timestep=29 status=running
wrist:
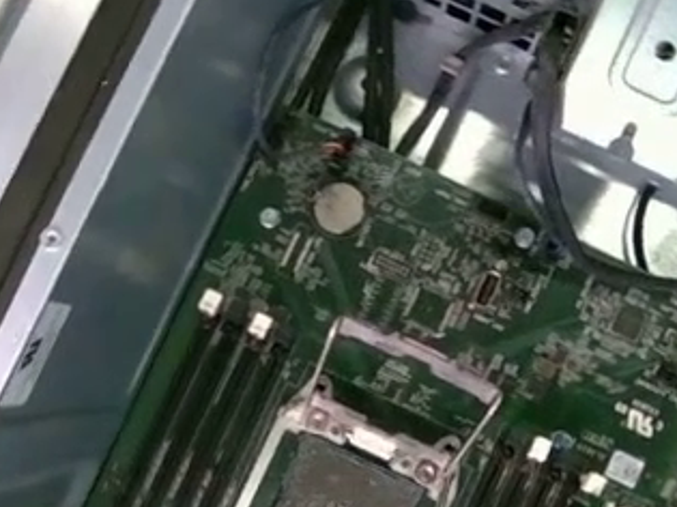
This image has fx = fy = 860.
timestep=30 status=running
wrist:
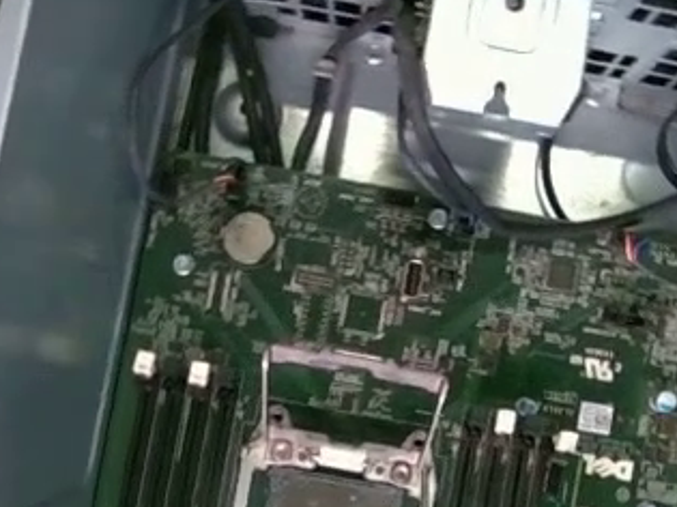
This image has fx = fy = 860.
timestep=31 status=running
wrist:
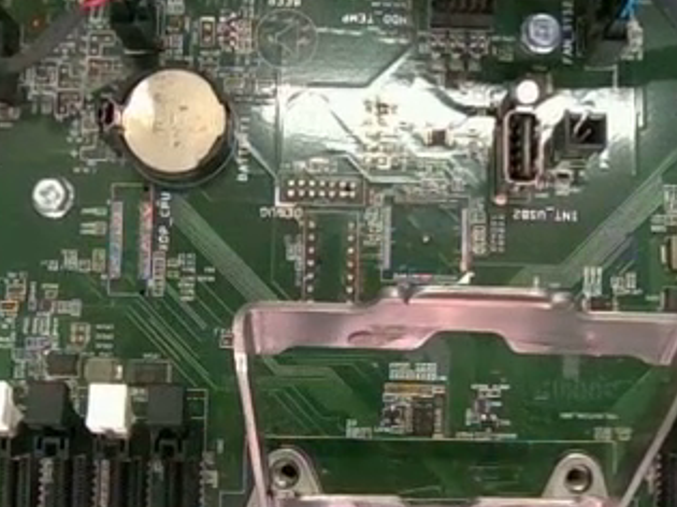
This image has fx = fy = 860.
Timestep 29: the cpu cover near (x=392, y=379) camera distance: 13.0 inches
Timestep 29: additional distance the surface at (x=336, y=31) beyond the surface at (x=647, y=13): 4.0 inches
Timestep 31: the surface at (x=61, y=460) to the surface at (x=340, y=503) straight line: 2.1 inches
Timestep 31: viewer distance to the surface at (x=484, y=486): 6.2 inches
